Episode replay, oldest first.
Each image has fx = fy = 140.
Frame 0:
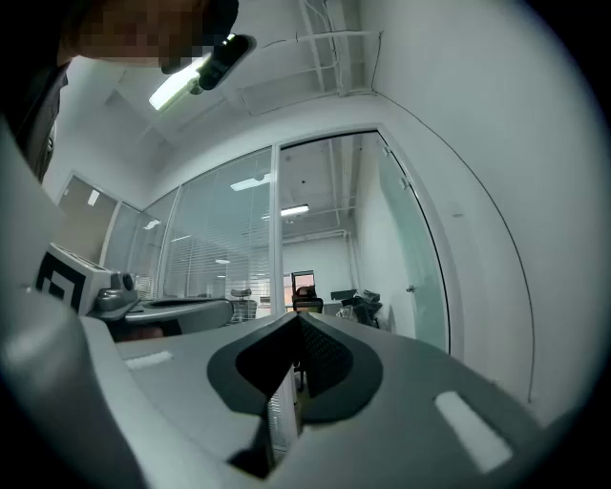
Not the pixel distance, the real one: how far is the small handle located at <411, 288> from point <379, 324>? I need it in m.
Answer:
1.70 m
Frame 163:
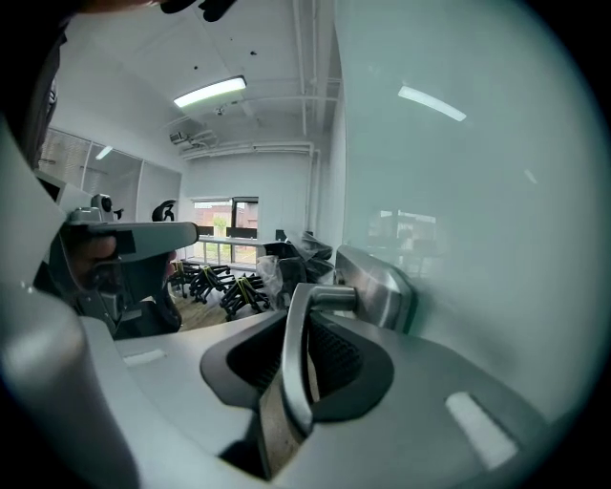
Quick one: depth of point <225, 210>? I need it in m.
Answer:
Maybe 3.53 m.
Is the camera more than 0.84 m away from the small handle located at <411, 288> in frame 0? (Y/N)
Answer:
Y
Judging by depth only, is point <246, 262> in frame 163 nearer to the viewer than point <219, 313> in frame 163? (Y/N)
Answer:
N
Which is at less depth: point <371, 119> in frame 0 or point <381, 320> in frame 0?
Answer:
Point <371, 119> in frame 0 sits closer.
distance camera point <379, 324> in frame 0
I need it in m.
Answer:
The depth is 2.54 m.
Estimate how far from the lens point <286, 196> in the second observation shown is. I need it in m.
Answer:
Around 3.22 m.
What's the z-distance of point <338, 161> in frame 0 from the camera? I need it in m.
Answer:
About 3.04 m from the camera.
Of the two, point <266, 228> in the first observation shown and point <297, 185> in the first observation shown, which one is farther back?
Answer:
Looks like point <297, 185> in the first observation shown.
